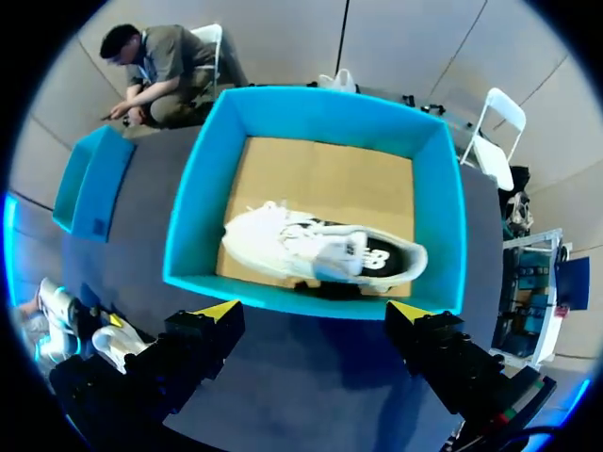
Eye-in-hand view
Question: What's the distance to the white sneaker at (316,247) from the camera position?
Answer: Roughly 237 mm

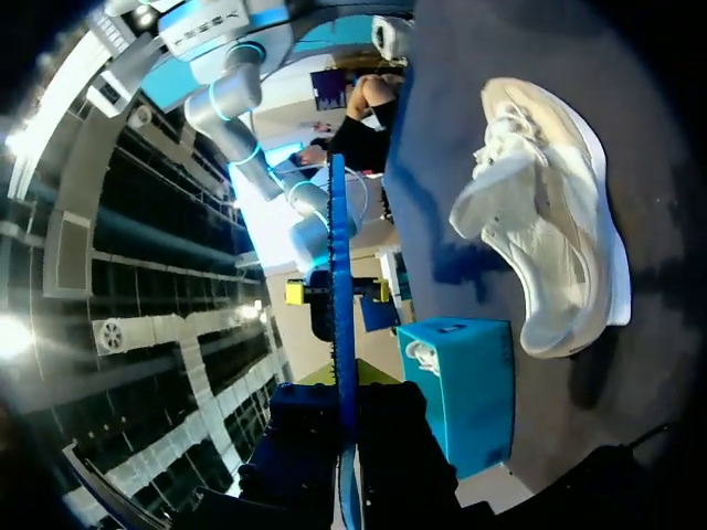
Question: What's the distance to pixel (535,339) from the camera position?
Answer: Roughly 131 mm

